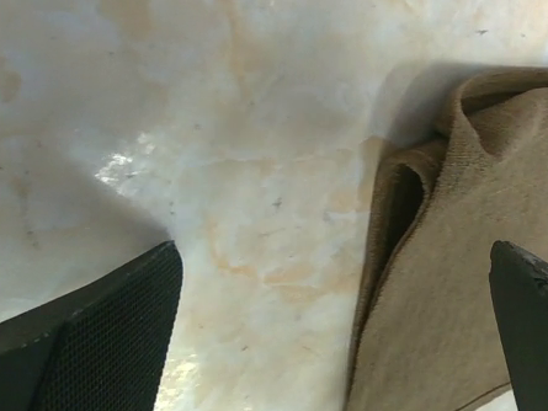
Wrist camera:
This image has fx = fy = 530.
> Straight-line distance, point <376, 121> to point <169, 90>? Report lengths in cm.
~7.0 centimetres.
> How far is point <288, 49> from me, looking through this camera? Report lengths in cm.
~13.9 centimetres.
> please estimate depth for point <523, 335>
Report lengths in cm.
~11.7 centimetres.
> For this photo, is point <503, 359> or point <376, 121> closer to the camera?
Point <376, 121>.
> how far past point <169, 90> is point <218, 211>, depth-wise
Report lengths in cm.
~2.7 centimetres.
